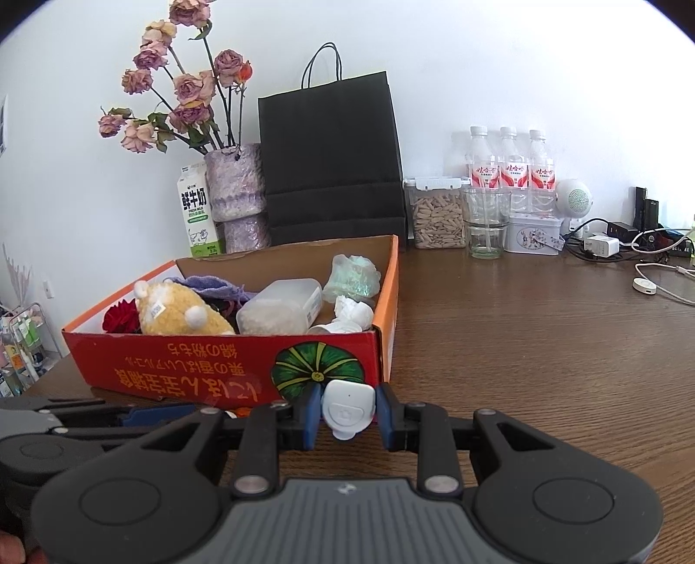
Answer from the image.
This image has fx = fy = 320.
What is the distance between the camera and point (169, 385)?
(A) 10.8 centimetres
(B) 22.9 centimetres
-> B
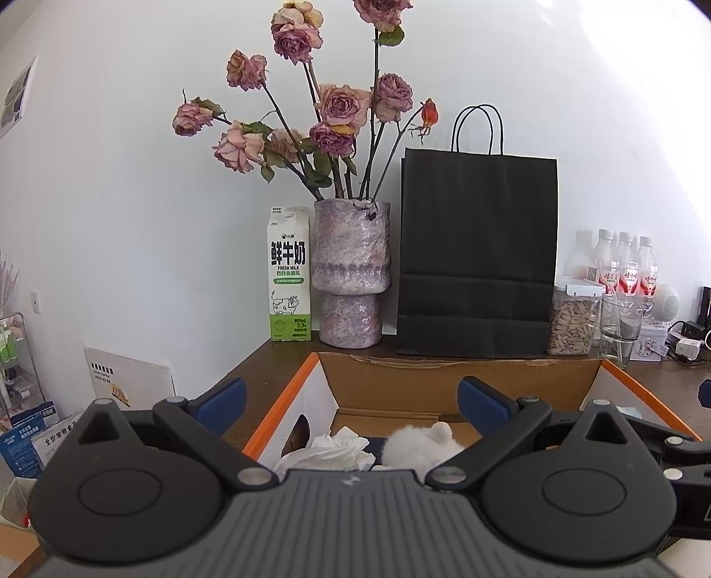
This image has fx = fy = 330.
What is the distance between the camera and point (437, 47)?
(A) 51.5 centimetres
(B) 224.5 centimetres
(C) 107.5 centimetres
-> A
